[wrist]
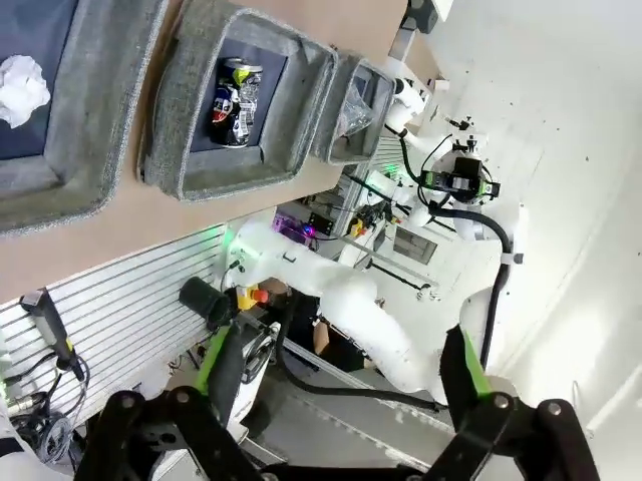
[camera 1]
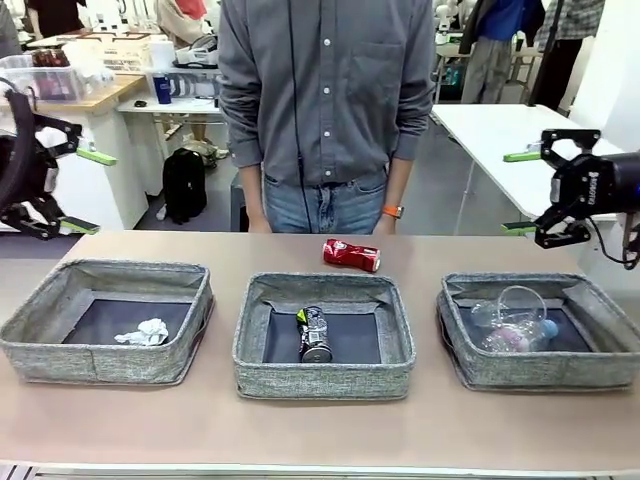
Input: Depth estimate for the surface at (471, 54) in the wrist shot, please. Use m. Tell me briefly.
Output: Roughly 2.86 metres.
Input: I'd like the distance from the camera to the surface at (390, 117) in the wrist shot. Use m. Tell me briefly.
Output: 1.45 metres.
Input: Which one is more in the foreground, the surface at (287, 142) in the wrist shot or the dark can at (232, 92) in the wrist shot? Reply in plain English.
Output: Looks like the dark can at (232, 92) in the wrist shot.
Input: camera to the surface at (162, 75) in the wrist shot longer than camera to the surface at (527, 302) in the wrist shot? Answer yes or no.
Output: No.
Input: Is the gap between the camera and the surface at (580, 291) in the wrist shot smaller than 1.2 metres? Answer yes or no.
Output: No.
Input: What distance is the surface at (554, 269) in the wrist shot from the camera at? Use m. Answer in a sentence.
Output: I'd say 2.94 metres.
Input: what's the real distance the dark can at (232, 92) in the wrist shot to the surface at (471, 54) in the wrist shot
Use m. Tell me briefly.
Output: Straight line: 3.25 metres.
